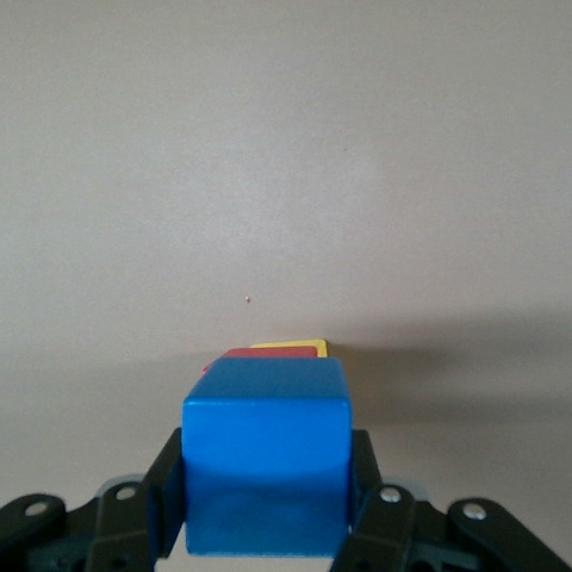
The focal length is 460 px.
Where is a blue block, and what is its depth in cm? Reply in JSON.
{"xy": [266, 420], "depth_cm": 13.6}
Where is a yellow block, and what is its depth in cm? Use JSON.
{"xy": [318, 344], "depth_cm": 28.9}
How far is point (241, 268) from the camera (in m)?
0.298
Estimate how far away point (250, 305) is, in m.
0.299
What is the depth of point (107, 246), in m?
0.307
